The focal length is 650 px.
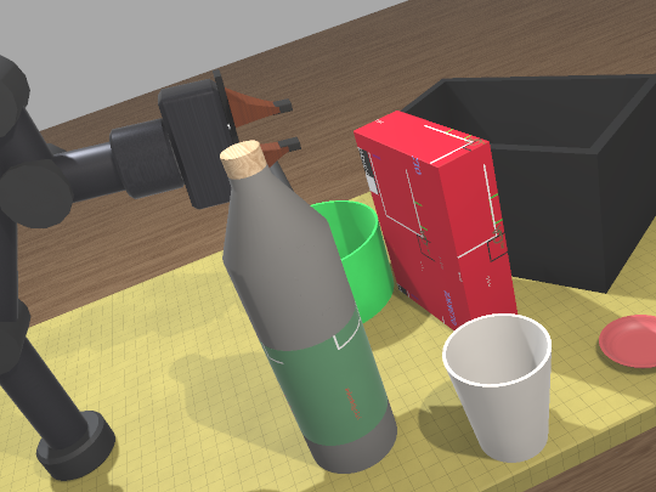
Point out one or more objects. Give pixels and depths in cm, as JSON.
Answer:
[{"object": "bowl", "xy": [642, 341], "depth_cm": 61.6}, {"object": "bottle", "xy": [305, 316], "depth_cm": 50.3}, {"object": "cup", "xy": [498, 360], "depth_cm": 57.4}, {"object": "box", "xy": [439, 216], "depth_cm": 62.2}]

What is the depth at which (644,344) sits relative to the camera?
61.2 cm

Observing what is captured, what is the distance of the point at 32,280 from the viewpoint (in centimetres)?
269.3

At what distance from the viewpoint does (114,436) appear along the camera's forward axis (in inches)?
28.84

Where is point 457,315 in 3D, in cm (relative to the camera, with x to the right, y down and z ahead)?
(14.0, 7.5, 69.1)

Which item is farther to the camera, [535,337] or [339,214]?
[339,214]

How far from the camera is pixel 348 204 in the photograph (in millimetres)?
858

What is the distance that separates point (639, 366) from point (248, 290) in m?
0.366

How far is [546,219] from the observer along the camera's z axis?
69.5cm

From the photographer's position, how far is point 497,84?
0.863 m

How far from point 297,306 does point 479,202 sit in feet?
0.730

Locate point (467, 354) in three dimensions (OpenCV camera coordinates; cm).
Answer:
(12.3, 9.6, 56.4)

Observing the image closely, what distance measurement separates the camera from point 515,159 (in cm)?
67.9

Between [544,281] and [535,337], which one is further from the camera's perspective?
[544,281]

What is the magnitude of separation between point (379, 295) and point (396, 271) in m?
0.037

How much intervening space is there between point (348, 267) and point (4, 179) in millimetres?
351

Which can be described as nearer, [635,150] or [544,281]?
[635,150]

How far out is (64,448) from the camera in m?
0.693
